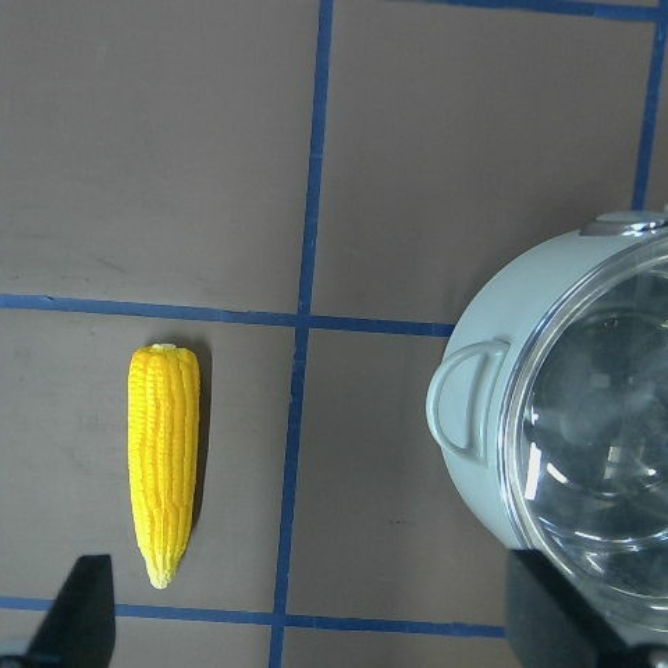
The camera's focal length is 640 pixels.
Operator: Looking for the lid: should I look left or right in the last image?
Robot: right
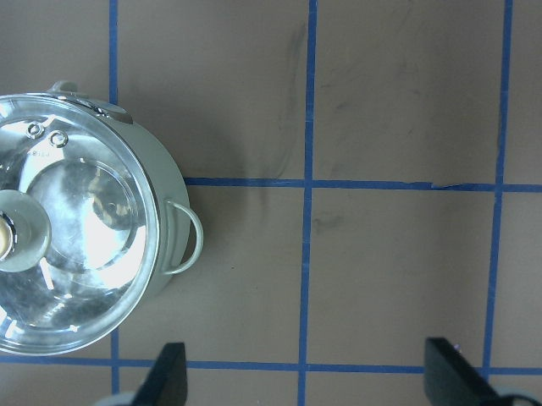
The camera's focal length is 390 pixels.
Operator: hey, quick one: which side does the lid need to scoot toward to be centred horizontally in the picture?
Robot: right
